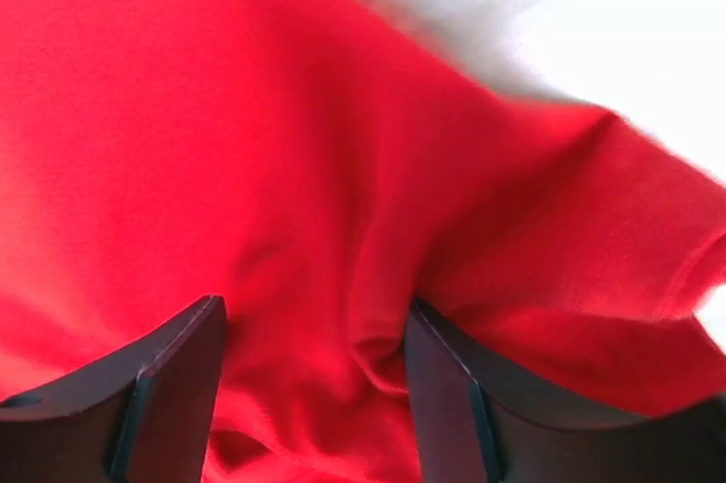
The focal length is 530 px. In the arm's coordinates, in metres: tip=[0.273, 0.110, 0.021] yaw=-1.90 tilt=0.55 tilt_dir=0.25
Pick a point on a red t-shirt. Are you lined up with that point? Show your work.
Red t-shirt: pixel (146, 120)
Spot straight below the gripper: (310, 311)
Gap right in the image ≈ -0.043 m
Gap up in the image ≈ 0.052 m
Image right, in the arm's axes = (cos(yaw), sin(yaw)) = (cos(-1.90), sin(-1.90)) = (-0.323, -0.946)
Image up, in the arm's axes = (-sin(yaw), cos(yaw)) = (0.946, -0.323)
Move = gap right × image right + gap up × image up = -0.043 × (-0.323, -0.946) + 0.052 × (0.946, -0.323) = (0.063, 0.024) m
New position = tip + move = (0.273, 0.110) + (0.063, 0.024) = (0.336, 0.134) m
Length of the move = √(0.063² + 0.024²) = 0.067 m
Lined up (within 0.02 m)? 0.067 ≥ 0.02, so no
